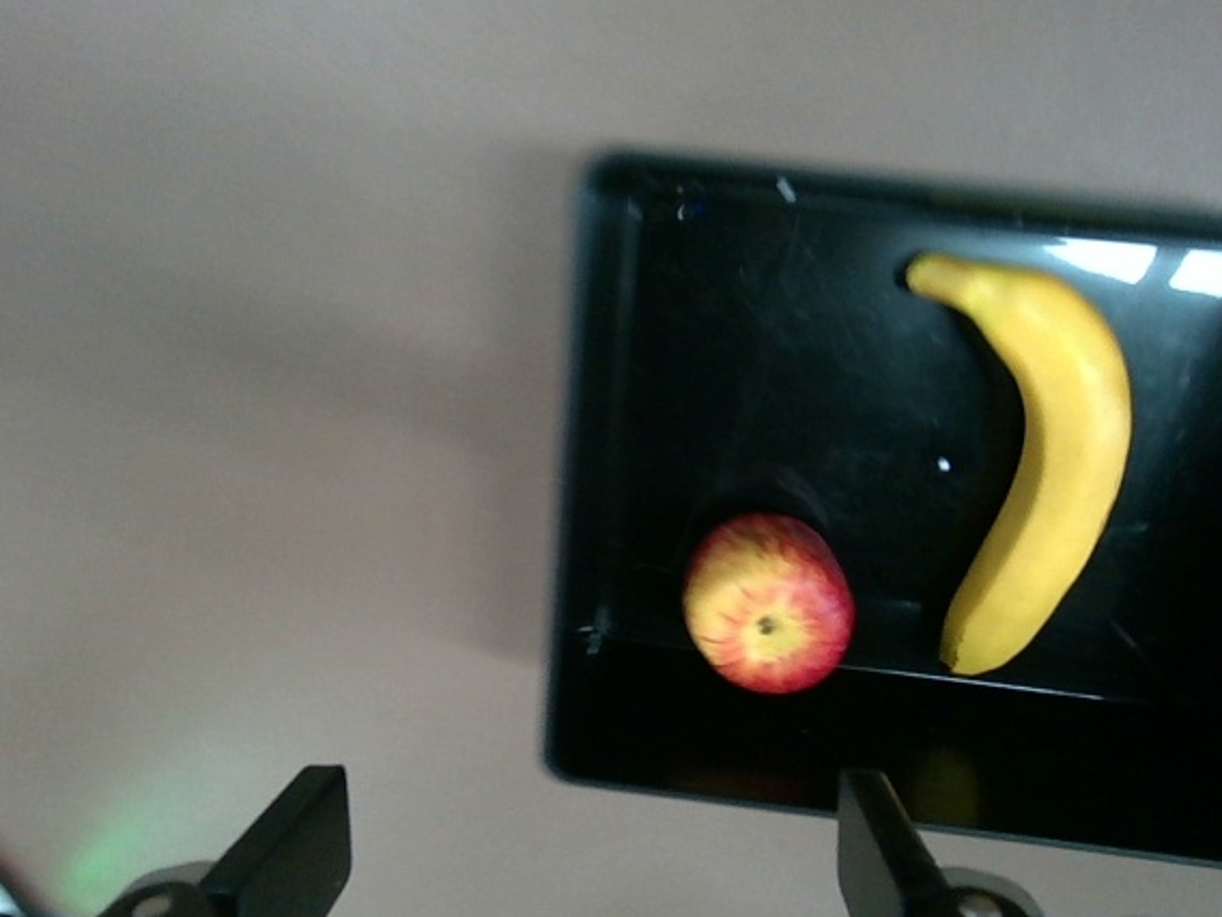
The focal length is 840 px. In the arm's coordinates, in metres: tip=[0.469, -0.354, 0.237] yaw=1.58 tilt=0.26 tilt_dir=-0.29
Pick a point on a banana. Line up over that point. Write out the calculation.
Banana: at (1061, 354)
Spot straight below the gripper: (661, 459)
Offset right in the image ≈ 0.161 m
Offset up in the image ≈ 0.056 m
Image right, in the arm's axes = (cos(yaw), sin(yaw)) = (cos(1.58), sin(1.58)) = (-0.009, 1.000)
Image up, in the arm's axes = (-sin(yaw), cos(yaw)) = (-1.000, -0.009)
Move = offset right × image right + offset up × image up = 0.161 × (-0.009, 1.000) + 0.056 × (-1.000, -0.009) = (-0.057, 0.160) m
Target = tip + move = (0.469, -0.354) + (-0.057, 0.160) = (0.412, -0.194) m
Length of the move = √((-0.057)² + 0.160²) = 0.170 m
Lined up already (within 0.02 m)? 0.170 ≥ 0.02, so no
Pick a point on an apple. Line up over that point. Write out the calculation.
Apple: at (764, 590)
Spot straight below the gripper: (661, 459)
Offset right in the image ≈ 0.046 m
Offset up in the image ≈ -0.036 m
Image right, in the arm's axes = (cos(yaw), sin(yaw)) = (cos(1.58), sin(1.58)) = (-0.009, 1.000)
Image up, in the arm's axes = (-sin(yaw), cos(yaw)) = (-1.000, -0.009)
Move = offset right × image right + offset up × image up = 0.046 × (-0.009, 1.000) + (-0.036) × (-1.000, -0.009) = (0.036, 0.046) m
Target = tip + move = (0.469, -0.354) + (0.036, 0.046) = (0.505, -0.308) m
Length of the move = √(0.036² + 0.046²) = 0.058 m
Lined up already (within 0.02 m)? 0.058 ≥ 0.02, so no
